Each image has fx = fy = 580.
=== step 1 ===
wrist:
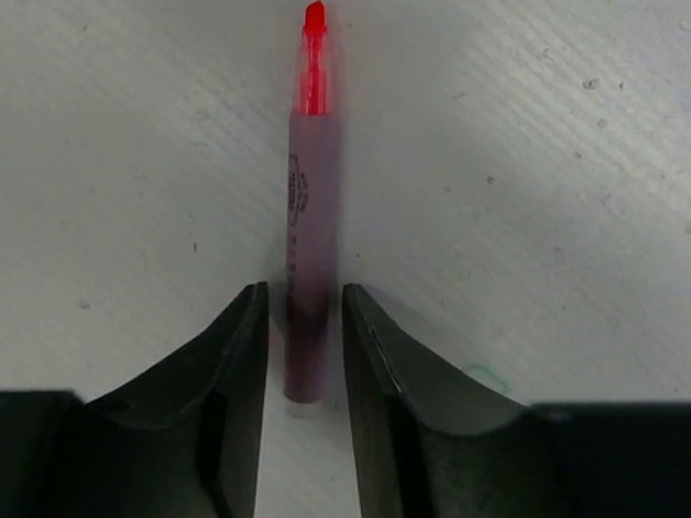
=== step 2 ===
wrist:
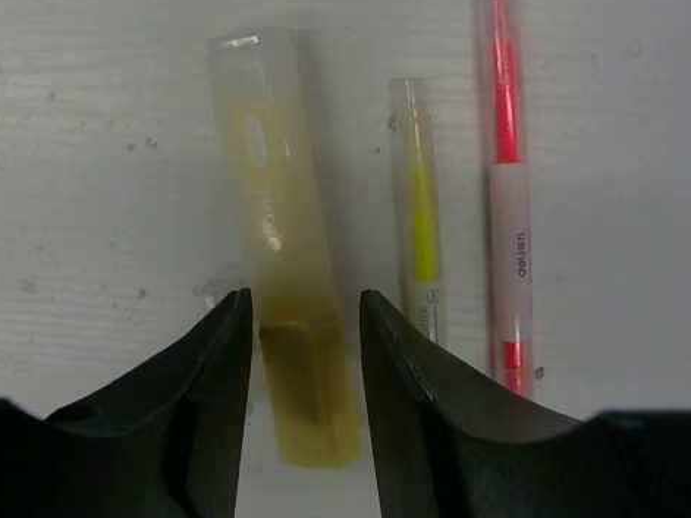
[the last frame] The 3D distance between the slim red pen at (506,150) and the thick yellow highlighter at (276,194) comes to 6cm.
